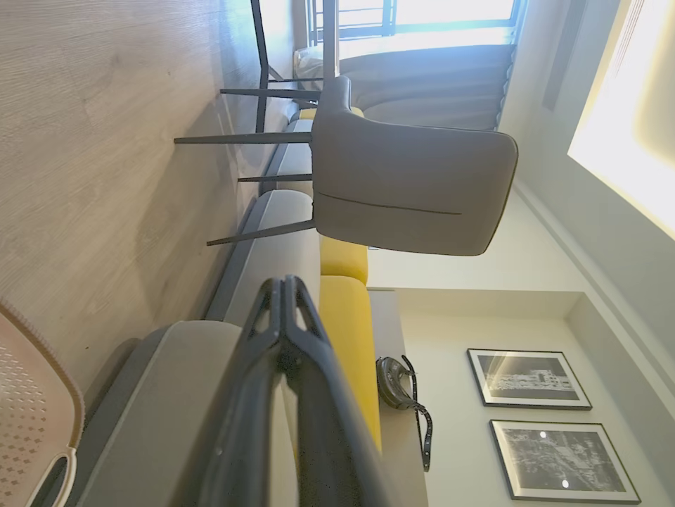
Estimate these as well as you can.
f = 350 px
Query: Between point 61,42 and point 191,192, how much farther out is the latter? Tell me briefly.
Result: 0.55 meters farther.
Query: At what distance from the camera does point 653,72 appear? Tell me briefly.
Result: I'd estimate 2.23 meters.
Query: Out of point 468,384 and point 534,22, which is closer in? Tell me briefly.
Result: Point 468,384 is closest.
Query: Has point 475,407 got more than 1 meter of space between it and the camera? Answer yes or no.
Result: yes
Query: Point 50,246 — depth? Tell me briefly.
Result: About 0.53 meters from the camera.
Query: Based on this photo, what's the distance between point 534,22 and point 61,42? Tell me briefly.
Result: Around 3.96 meters, point to point.
